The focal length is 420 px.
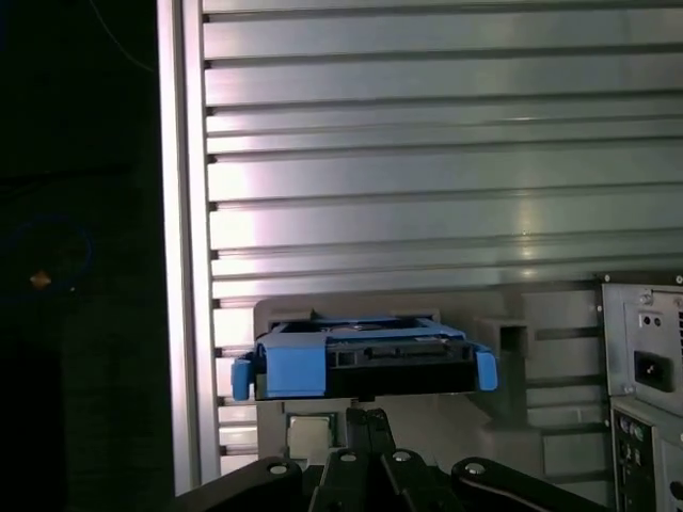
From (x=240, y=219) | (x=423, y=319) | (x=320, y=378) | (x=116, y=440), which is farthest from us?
(x=116, y=440)

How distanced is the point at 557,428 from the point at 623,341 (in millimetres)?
88

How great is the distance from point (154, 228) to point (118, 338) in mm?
312

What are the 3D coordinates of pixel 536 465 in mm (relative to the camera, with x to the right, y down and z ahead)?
(93, 98, 200)

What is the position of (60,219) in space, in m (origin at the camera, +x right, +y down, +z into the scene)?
(-0.766, -0.113, 1.137)

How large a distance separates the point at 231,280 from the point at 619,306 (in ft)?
1.037

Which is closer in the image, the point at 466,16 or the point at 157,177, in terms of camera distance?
the point at 466,16

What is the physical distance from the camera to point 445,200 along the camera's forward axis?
350 millimetres

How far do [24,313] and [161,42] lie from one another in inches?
43.42

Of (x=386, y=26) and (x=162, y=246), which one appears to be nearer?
(x=386, y=26)

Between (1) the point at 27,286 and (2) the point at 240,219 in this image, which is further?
(1) the point at 27,286

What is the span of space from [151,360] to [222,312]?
0.921 m

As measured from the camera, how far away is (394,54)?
13.85 inches

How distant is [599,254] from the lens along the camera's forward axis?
1.153ft

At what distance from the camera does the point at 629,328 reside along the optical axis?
33.1 centimetres

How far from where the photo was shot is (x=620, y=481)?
12.96 inches

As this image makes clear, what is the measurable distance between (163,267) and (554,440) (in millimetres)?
1039

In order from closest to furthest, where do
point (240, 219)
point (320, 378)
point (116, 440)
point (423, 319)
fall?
point (320, 378) → point (423, 319) → point (240, 219) → point (116, 440)

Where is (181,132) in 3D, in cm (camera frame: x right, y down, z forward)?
(-13.3, -10.7, 35.0)

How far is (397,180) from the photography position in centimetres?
35.0

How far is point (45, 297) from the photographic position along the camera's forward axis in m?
1.130

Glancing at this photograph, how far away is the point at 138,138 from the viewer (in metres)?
1.149

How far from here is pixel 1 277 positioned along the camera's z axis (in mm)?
1127
